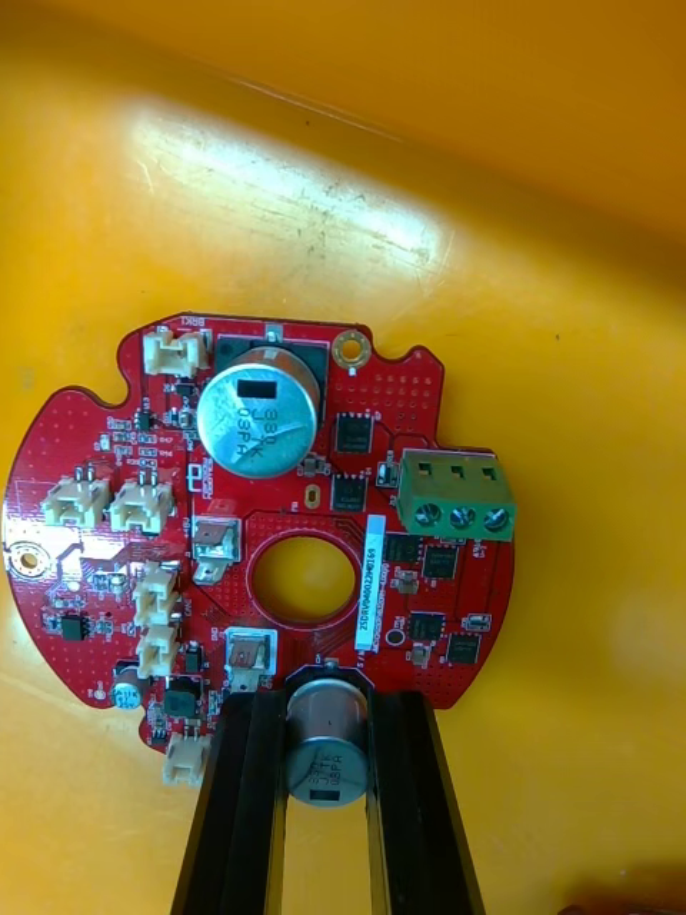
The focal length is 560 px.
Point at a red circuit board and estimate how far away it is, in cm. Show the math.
Location: (429, 601)
Edges: (197, 314), (298, 670)
Apparent size = √((298 - 197)² + (670 - 314)²) = 370 px
True size ≈ 6.9 cm
Depth = focal length · true size / apparent size = 560 · 6.9 / 370 = 10.4 cm
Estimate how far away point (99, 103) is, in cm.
9.7
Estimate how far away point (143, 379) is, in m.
0.10
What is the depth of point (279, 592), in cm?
10.8
